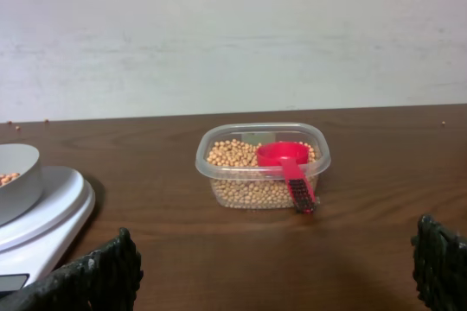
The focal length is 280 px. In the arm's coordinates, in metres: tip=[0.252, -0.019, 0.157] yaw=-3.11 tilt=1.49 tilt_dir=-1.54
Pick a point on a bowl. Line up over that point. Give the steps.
Bowl: at (18, 193)
Where the gripper would land: below the picture
Gap right in the picture: about -0.253 m
Gap up in the picture: about 0.157 m
Picture right, in the arm's axes = (cos(yaw), sin(yaw)) = (cos(-3.11), sin(-3.11)) = (-1.000, -0.032)
Picture up, in the arm's axes = (-sin(yaw), cos(yaw)) = (0.032, -1.000)
Move = gap right * picture right + gap up * picture up = -0.253 * (-1.000, -0.032) + 0.157 * (0.032, -1.000) = (0.258, -0.149) m
New position = tip + move = (0.252, -0.019) + (0.258, -0.149) = (0.510, -0.168) m
Length of the move = sqrt(0.258^2 + (-0.149)^2) = 0.298 m
Lined up before the move (within 0.02 m)? 0.298 >= 0.02, so no
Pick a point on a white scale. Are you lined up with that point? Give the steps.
White scale: at (34, 238)
Where the gripper would land: below the picture
Gap right in the picture: about -0.244 m
Gap up in the picture: about 0.140 m
Picture right, in the arm's axes = (cos(yaw), sin(yaw)) = (cos(-3.11), sin(-3.11)) = (-1.000, -0.032)
Picture up, in the arm's axes = (-sin(yaw), cos(yaw)) = (0.032, -1.000)
Move = gap right * picture right + gap up * picture up = -0.244 * (-1.000, -0.032) + 0.140 * (0.032, -1.000) = (0.248, -0.132) m
New position = tip + move = (0.252, -0.019) + (0.248, -0.132) = (0.500, -0.151) m
Length of the move = sqrt(0.248^2 + (-0.132)^2) = 0.281 m
Lined up (within 0.02 m)? 0.281 >= 0.02, so no
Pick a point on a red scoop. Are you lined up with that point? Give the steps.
Red scoop: at (278, 152)
Where the gripper would land: below the picture
Gap right in the picture: about 0.009 m
Gap up in the picture: about 0.255 m
Picture right, in the arm's axes = (cos(yaw), sin(yaw)) = (cos(-3.11), sin(-3.11)) = (-1.000, -0.032)
Picture up, in the arm's axes = (-sin(yaw), cos(yaw)) = (0.032, -1.000)
Move = gap right * picture right + gap up * picture up = 0.009 * (-1.000, -0.032) + 0.255 * (0.032, -1.000) = (-0.001, -0.255) m
New position = tip + move = (0.252, -0.019) + (-0.001, -0.255) = (0.251, -0.274) m
Length of the move = sqrt((-0.001)^2 + (-0.255)^2) = 0.255 m
Lined up (within 0.02 m)? 0.255 >= 0.02, so no
